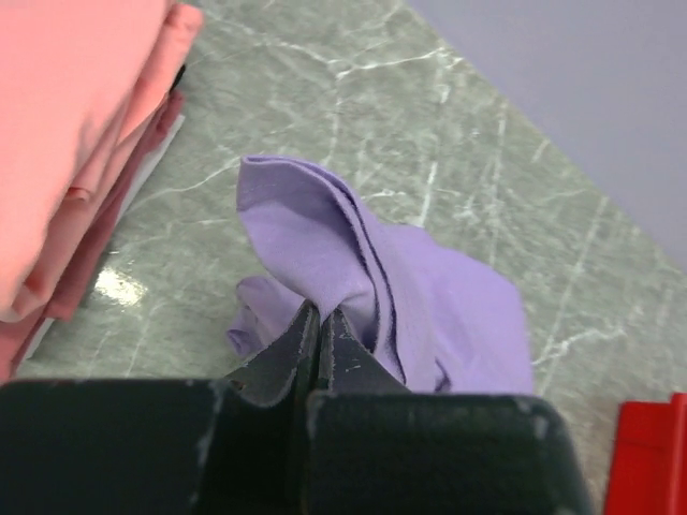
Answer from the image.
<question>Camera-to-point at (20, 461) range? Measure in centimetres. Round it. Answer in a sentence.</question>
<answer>The point at (20, 461) lies at roughly 3 cm from the camera.</answer>
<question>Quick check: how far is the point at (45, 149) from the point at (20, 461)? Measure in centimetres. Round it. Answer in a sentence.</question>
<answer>The Euclidean distance from the point at (45, 149) to the point at (20, 461) measures 19 cm.</answer>
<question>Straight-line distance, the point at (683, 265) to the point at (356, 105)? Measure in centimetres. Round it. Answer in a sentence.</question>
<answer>Measured in 3D, the distance from the point at (683, 265) to the point at (356, 105) is 68 cm.</answer>
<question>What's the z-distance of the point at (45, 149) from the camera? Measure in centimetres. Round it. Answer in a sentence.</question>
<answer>Measured from the camera, the point at (45, 149) is 18 cm away.</answer>
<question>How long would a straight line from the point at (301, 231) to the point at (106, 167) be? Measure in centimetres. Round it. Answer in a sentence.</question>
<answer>The direct distance between the point at (301, 231) and the point at (106, 167) works out to 14 cm.</answer>
